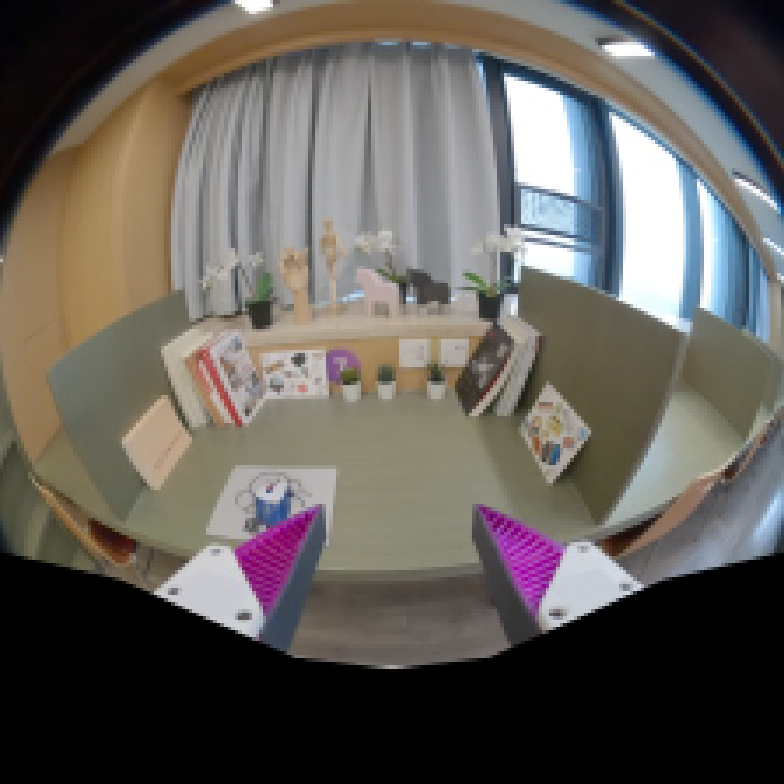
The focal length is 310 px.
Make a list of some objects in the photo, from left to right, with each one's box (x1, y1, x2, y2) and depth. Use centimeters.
1. book: [122, 396, 192, 490]; 60.4 cm
2. book: [161, 326, 214, 427]; 68.7 cm
3. book: [186, 336, 231, 427]; 72.6 cm
4. white orchid plant: [200, 248, 273, 304]; 77.8 cm
5. book: [200, 329, 266, 427]; 81.1 cm
6. small potted plant: [245, 273, 273, 329]; 87.9 cm
7. colorful sticker board: [259, 350, 329, 399]; 91.1 cm
8. wooden mannequin figure: [276, 248, 312, 326]; 82.2 cm
9. wooden mannequin figure: [318, 220, 346, 315]; 90.9 cm
10. purple card: [326, 350, 360, 385]; 90.8 cm
11. small potted plant: [340, 368, 360, 402]; 89.5 cm
12. white orchid plant: [354, 231, 406, 284]; 89.3 cm
13. pink horse figurine: [357, 270, 399, 318]; 89.6 cm
14. small potted plant: [378, 364, 396, 399]; 89.3 cm
15. black horse figurine: [406, 270, 452, 304]; 89.2 cm
16. small potted plant: [427, 360, 444, 399]; 89.2 cm
17. book: [455, 322, 514, 416]; 81.9 cm
18. white orchid plant: [462, 228, 528, 298]; 70.1 cm
19. book: [494, 315, 542, 416]; 69.8 cm
20. colorful sticker board: [522, 385, 592, 483]; 60.7 cm

